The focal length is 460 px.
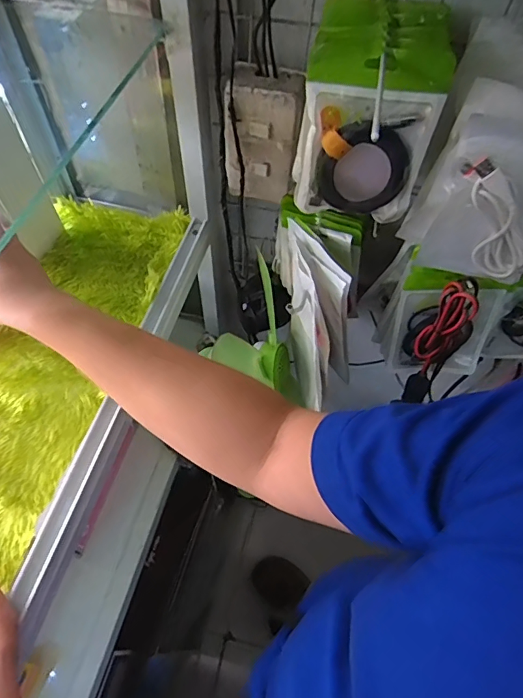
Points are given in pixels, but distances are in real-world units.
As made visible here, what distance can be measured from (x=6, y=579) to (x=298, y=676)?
266mm

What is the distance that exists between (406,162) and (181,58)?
239mm

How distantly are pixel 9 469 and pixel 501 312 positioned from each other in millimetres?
559

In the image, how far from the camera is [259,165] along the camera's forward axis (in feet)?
1.646

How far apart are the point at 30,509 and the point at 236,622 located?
1083 millimetres

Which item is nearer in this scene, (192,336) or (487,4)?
(487,4)

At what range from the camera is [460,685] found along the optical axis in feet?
0.648

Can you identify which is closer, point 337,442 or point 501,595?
point 501,595

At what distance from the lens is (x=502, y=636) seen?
19.2 cm

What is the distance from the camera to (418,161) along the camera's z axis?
1.257 feet

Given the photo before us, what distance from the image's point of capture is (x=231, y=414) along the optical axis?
0.388 metres

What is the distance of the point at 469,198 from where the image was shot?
1.222 feet

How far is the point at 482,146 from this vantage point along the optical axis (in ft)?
1.133

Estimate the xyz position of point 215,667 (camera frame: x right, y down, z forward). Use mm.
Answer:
(-125, 863, 1259)

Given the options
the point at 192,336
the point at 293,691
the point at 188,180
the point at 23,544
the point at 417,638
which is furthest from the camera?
the point at 192,336

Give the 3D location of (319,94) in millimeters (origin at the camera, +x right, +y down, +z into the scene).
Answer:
(44, -194, 354)

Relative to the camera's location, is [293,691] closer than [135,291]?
Yes

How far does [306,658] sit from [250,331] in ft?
1.507

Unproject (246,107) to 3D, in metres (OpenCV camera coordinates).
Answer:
(-0.014, -0.236, 0.453)

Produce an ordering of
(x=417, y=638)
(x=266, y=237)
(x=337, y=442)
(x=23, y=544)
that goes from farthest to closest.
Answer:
(x=266, y=237) → (x=23, y=544) → (x=337, y=442) → (x=417, y=638)

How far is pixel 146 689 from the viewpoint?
1.173m

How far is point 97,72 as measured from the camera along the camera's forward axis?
52.5 centimetres

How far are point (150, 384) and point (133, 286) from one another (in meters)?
0.224
